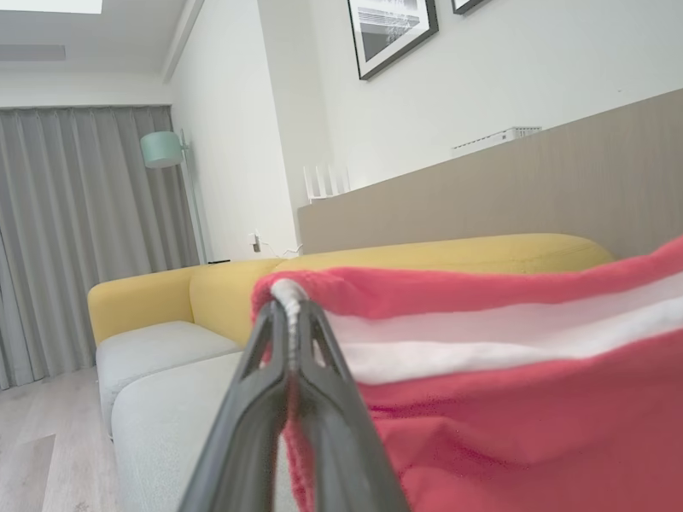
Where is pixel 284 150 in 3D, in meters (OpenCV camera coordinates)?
(-0.261, -0.478, 1.909)

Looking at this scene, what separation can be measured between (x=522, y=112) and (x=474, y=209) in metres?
0.369

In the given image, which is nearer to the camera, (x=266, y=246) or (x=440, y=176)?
(x=440, y=176)

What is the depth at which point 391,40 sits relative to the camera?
1.587 metres

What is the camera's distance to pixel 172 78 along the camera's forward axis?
3240mm

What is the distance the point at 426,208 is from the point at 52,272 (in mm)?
2896

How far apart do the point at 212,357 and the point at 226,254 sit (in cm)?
138.2

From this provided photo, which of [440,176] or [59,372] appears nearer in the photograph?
[440,176]

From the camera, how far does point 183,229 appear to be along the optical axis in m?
3.427

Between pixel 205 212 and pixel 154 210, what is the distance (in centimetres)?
56.8

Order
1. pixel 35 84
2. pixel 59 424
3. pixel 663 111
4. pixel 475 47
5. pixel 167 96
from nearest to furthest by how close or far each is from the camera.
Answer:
1. pixel 663 111
2. pixel 475 47
3. pixel 59 424
4. pixel 35 84
5. pixel 167 96

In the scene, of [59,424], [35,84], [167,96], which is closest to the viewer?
[59,424]

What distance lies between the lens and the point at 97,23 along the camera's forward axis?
2.543 m

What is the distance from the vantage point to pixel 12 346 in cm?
268.1

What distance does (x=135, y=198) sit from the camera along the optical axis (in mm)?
3229

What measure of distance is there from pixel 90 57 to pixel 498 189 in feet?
10.201

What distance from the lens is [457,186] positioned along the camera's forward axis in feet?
3.850

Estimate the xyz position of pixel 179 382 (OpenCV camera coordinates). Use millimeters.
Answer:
(-484, 381, 1184)

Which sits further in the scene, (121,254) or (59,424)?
(121,254)

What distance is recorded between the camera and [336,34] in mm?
1895

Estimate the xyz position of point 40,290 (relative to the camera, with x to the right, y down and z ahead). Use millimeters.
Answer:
(-2225, 249, 2815)

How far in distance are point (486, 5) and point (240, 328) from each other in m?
1.437

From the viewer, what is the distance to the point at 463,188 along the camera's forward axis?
1155 millimetres
